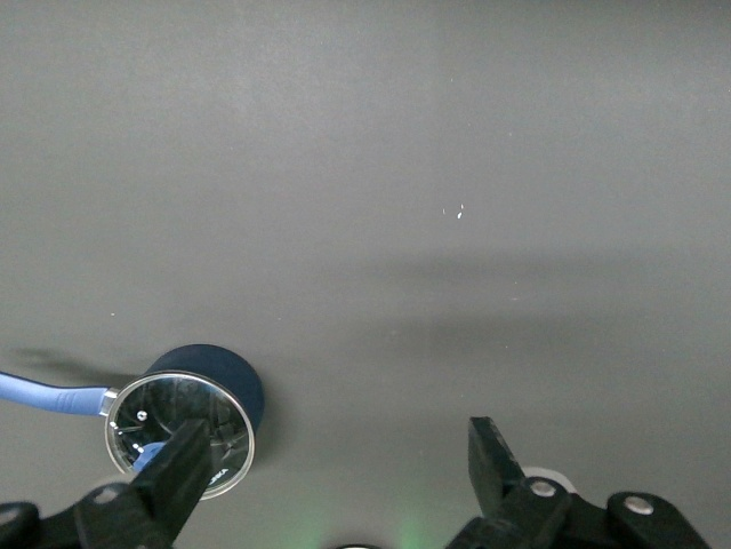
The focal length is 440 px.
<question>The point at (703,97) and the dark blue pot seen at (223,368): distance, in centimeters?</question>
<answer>A straight line from the point at (703,97) to the dark blue pot seen at (223,368) would be 63.0 cm long.</answer>
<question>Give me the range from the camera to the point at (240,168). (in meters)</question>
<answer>The camera sees the point at (240,168) at a depth of 0.505 m.</answer>
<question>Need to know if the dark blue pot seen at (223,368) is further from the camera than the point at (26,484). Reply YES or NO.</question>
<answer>NO</answer>
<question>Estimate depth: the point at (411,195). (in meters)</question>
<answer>The point at (411,195) is at a depth of 0.514 m.</answer>
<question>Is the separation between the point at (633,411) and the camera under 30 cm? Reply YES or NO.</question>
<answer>NO</answer>
